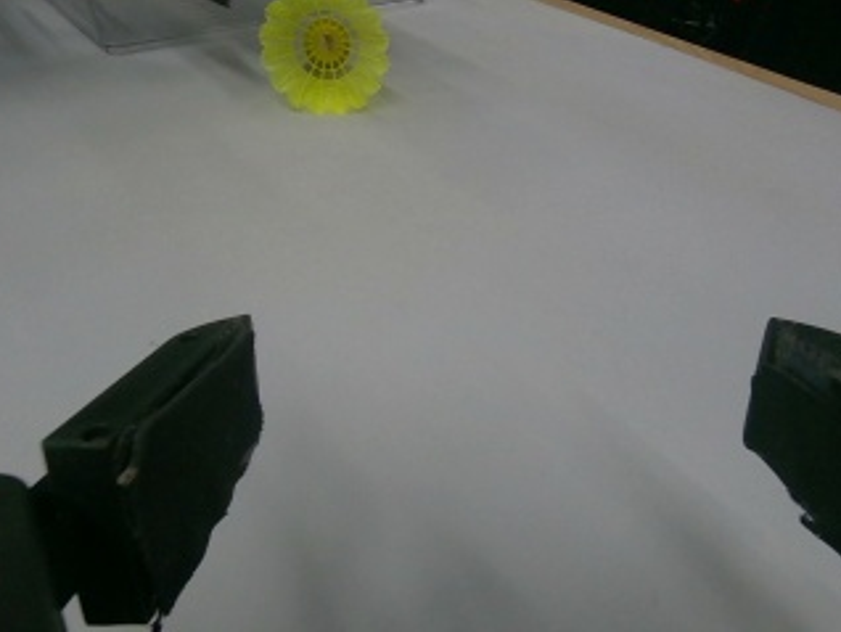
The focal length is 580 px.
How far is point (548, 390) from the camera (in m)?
0.180
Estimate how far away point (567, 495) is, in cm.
15.4
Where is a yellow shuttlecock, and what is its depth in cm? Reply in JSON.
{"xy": [326, 40], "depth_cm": 28.9}
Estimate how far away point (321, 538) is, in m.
0.141
